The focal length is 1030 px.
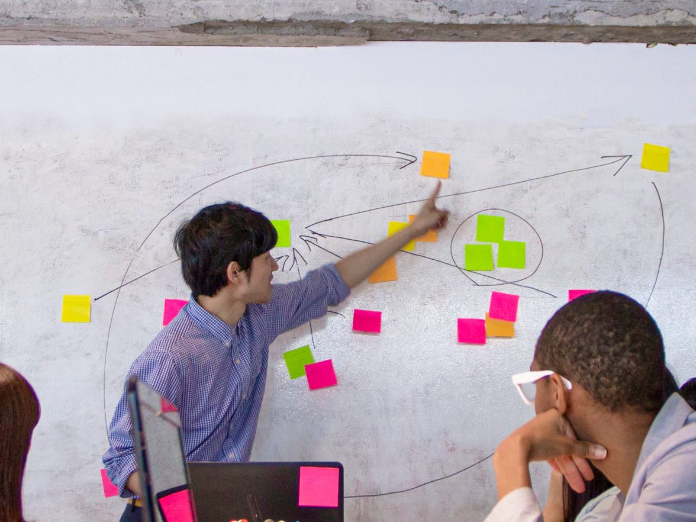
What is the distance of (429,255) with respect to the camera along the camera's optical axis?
3.41 metres

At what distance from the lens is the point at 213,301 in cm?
311

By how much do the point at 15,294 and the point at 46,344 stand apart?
20 cm

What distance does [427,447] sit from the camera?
3.33m

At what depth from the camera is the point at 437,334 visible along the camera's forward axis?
11.1ft

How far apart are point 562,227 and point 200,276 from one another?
3.97 feet

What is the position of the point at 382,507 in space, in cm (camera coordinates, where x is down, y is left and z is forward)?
(78, -11, 329)

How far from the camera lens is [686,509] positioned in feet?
4.81

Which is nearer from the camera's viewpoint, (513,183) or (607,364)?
(607,364)

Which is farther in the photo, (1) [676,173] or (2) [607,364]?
(1) [676,173]

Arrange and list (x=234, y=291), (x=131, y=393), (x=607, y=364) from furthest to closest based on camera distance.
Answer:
(x=234, y=291) → (x=607, y=364) → (x=131, y=393)

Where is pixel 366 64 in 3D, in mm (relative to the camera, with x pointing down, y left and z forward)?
(-661, -58, 3488)

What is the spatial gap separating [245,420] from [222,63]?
3.94 ft

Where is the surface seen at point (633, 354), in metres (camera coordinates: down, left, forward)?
(0.14, -0.44, 1.65)

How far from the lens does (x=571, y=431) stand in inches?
68.8

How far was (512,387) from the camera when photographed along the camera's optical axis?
3.41m

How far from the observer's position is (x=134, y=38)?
3389 millimetres

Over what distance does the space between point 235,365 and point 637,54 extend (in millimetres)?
1717

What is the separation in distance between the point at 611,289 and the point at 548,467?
0.61 meters

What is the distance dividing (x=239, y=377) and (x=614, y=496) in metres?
1.33

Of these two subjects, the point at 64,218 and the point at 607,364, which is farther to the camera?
the point at 64,218

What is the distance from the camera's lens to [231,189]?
3.40 meters

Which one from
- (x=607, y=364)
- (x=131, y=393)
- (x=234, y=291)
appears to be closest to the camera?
(x=131, y=393)
